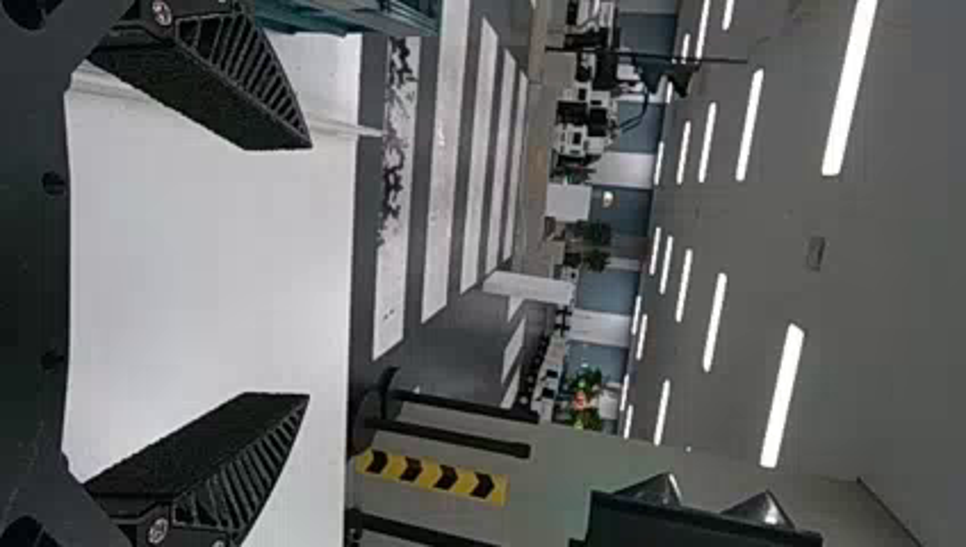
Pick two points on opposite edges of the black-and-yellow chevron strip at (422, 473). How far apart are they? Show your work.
Physical size ≈ 77.4 cm
Opposite edges: (359, 459), (506, 492)
Size in the image = √((506 - 359)² + (492 - 459)²) = 151 px
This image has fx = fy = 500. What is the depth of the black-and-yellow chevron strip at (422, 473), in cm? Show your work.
Distance from the camera = focal length · physical size / size in the image = 500 · 77.4 / 151 = 256.3 cm
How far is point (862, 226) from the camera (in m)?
3.066
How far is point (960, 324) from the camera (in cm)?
217.4
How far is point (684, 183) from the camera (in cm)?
949.7
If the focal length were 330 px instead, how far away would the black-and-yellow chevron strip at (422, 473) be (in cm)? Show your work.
Distance from the camera = focal length · physical size / size in the image = 330 · 77.4 / 151 = 169.2 cm
